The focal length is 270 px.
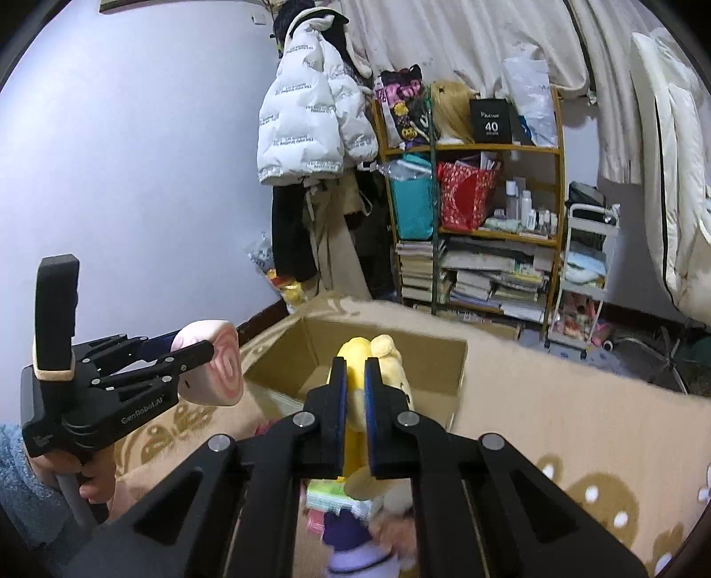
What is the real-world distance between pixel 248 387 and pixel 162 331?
1033 millimetres

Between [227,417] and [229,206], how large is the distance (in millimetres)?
1047

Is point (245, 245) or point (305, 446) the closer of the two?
point (305, 446)

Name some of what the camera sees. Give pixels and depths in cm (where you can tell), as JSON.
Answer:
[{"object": "cardboard box", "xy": [400, 347]}, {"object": "green packet", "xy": [337, 502], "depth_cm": 22.4}, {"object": "yellow plush", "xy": [370, 351]}]

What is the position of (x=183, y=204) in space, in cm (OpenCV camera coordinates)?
(-74.6, -39.7, 98.9)

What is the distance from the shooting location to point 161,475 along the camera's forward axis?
284 millimetres

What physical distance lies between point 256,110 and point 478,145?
1.063 metres

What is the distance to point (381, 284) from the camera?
133.5cm

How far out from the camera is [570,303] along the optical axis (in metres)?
0.909

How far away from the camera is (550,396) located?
320 millimetres

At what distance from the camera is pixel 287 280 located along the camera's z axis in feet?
4.157

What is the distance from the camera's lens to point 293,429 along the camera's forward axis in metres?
0.078

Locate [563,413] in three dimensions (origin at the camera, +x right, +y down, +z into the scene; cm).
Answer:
(30.6, 17.3, 28.7)

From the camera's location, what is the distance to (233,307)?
1.293 metres

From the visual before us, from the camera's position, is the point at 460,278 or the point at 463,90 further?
the point at 460,278

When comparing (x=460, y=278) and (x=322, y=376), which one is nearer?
(x=322, y=376)

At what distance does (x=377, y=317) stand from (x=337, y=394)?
506 millimetres

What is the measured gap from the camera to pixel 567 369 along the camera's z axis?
354 mm
